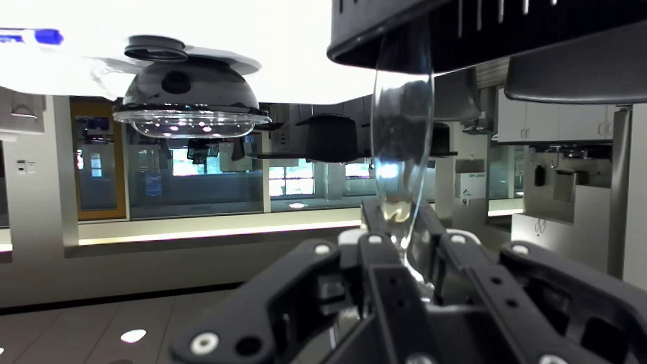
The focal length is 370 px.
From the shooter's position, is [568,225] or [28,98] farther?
[568,225]

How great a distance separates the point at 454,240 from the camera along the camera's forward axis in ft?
0.416

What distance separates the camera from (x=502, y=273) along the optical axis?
100 mm

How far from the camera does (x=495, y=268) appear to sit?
0.339 feet

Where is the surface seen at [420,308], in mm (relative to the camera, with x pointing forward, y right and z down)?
(87, 22, 29)

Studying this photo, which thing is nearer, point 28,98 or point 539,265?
point 539,265

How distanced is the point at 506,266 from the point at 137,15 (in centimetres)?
43.4

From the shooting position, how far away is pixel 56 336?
3135mm

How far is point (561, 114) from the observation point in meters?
3.910

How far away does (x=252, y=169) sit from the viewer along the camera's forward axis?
5836 mm

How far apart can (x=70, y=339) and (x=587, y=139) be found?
5040mm

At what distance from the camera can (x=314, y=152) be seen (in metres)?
2.740

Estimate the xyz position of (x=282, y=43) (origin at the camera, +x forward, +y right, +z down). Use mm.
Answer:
(507, -60, -191)

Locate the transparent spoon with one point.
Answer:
(402, 116)

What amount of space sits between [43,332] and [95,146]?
8.364 ft

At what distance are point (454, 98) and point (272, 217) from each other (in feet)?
15.772

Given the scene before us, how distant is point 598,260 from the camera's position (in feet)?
12.121
